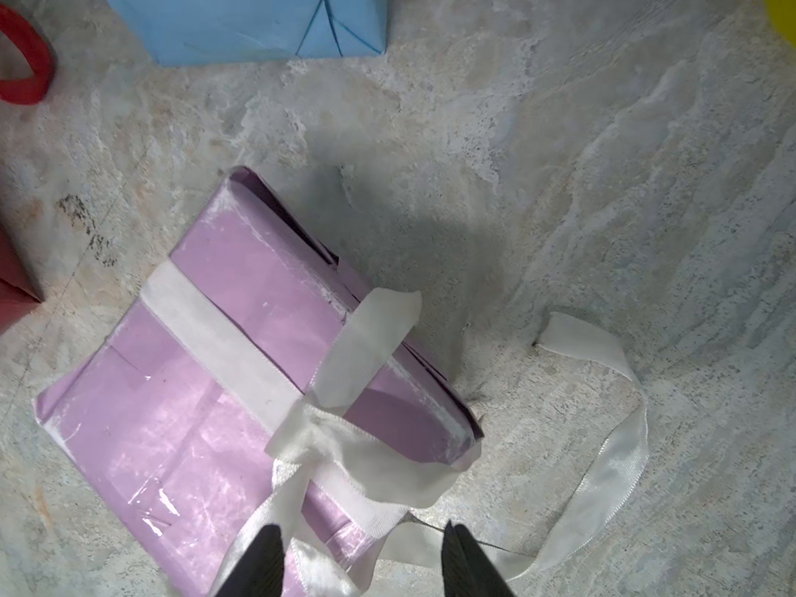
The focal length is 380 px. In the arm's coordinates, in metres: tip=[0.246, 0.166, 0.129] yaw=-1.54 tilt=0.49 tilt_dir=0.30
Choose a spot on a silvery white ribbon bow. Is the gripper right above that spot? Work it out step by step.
Silvery white ribbon bow: at (375, 484)
Spot straight below the gripper: (370, 489)
Error right in the image ~ 0.001 m
Error up in the image ~ 0.001 m
Image right, in the arm's axes = (cos(yaw), sin(yaw)) = (cos(-1.54), sin(-1.54)) = (0.031, -1.000)
Image up, in the arm's axes = (-sin(yaw), cos(yaw)) = (1.000, 0.031)
Move = error right * image right + error up * image up = 0.001 * (0.031, -1.000) + 0.001 * (1.000, 0.031) = (0.001, -0.001) m
New position = tip + move = (0.246, 0.166) + (0.001, -0.001) = (0.247, 0.165) m
Distance to move = sqrt(0.001**2 + (-0.001)**2) = 0.001 m
Lined up (within 0.02 m)? 0.001 < 0.02, so yes
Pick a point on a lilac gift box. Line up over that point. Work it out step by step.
Lilac gift box: at (165, 444)
Spot straight below the gripper: (370, 489)
Error right in the image ~ -0.087 m
Error up in the image ~ 0.006 m
Image right, in the arm's axes = (cos(yaw), sin(yaw)) = (cos(-1.54), sin(-1.54)) = (0.031, -1.000)
Image up, in the arm's axes = (-sin(yaw), cos(yaw)) = (1.000, 0.031)
Move = error right * image right + error up * image up = -0.087 * (0.031, -1.000) + 0.006 * (1.000, 0.031) = (0.003, 0.087) m
New position = tip + move = (0.246, 0.166) + (0.003, 0.087) = (0.249, 0.253) m
Distance to move = sqrt(0.003**2 + 0.087**2) = 0.087 m
Lined up to begin with (within 0.02 m)? 0.087 >= 0.02, so no
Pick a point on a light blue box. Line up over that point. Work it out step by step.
Light blue box: at (192, 28)
Spot straight below the gripper: (370, 489)
Error right in the image ~ -0.104 m
Error up in the image ~ 0.201 m
Image right, in the arm's axes = (cos(yaw), sin(yaw)) = (cos(-1.54), sin(-1.54)) = (0.031, -1.000)
Image up, in the arm's axes = (-sin(yaw), cos(yaw)) = (1.000, 0.031)
Move = error right * image right + error up * image up = -0.104 * (0.031, -1.000) + 0.201 * (1.000, 0.031) = (0.198, 0.110) m
New position = tip + move = (0.246, 0.166) + (0.198, 0.110) = (0.444, 0.276) m
Distance to move = sqrt(0.198**2 + 0.110**2) = 0.227 m
Lined up to begin with (within 0.02 m)? 0.227 >= 0.02, so no
